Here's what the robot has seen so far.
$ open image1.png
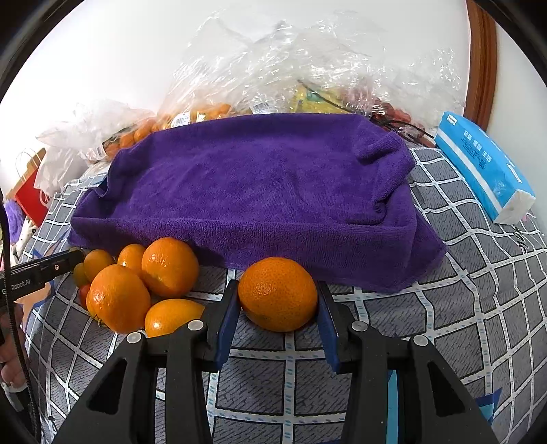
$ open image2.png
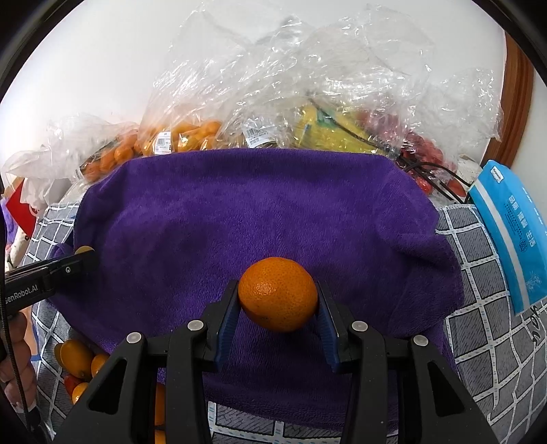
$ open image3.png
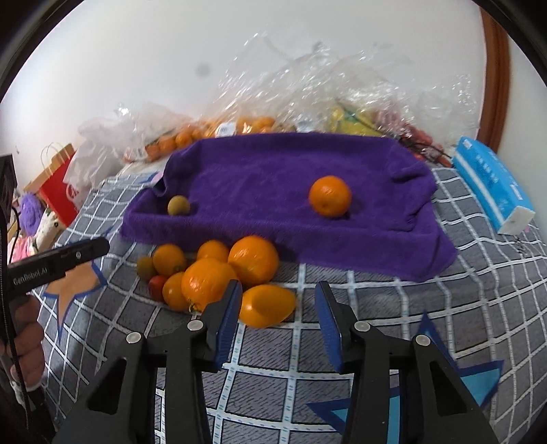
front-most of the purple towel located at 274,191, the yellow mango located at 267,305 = yellow mango
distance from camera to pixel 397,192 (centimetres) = 22.6
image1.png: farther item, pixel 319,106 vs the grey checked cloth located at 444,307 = pixel 319,106
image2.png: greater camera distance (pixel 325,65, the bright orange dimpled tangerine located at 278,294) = pixel 325,65
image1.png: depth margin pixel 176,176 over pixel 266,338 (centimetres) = 12.2
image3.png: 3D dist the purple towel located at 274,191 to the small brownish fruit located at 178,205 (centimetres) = 11.7
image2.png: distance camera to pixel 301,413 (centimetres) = 7.2
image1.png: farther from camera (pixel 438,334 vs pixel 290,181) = pixel 290,181
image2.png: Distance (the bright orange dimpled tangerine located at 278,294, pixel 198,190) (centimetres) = 16.9
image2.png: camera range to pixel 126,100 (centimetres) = 29.2
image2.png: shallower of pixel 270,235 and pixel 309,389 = pixel 309,389
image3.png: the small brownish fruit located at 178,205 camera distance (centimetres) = 23.0
